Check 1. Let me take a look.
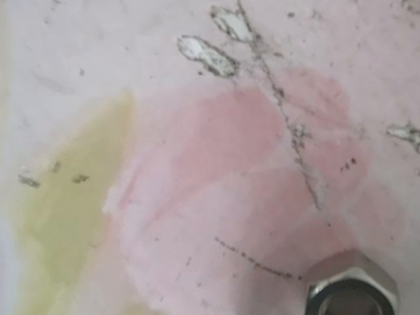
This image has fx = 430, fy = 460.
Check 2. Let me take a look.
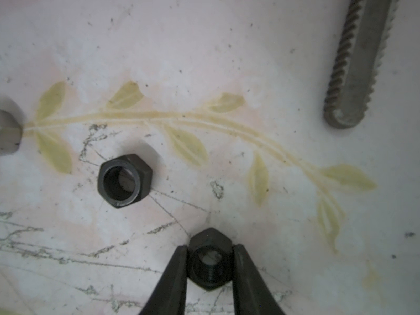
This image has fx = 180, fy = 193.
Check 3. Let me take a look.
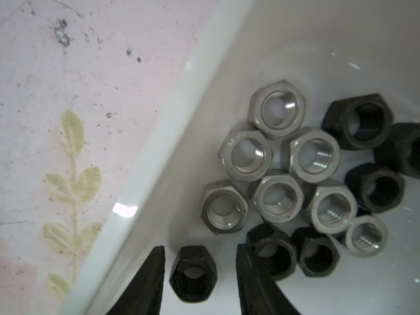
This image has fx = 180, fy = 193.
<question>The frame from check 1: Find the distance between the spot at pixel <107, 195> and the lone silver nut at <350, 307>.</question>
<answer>around 2.6 in</answer>
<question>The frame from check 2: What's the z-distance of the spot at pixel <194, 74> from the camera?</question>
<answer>around 3.8 in</answer>
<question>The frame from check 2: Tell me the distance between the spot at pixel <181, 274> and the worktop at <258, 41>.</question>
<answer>around 4.4 in</answer>
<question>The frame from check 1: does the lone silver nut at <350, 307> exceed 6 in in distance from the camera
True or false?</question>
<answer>false</answer>
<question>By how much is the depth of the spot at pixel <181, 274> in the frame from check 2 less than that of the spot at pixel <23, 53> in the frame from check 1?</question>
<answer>1.6 in</answer>
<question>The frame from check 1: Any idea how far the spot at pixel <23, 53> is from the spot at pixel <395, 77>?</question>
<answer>around 3.6 in</answer>
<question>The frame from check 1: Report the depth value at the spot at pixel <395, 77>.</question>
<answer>around 3.6 in</answer>
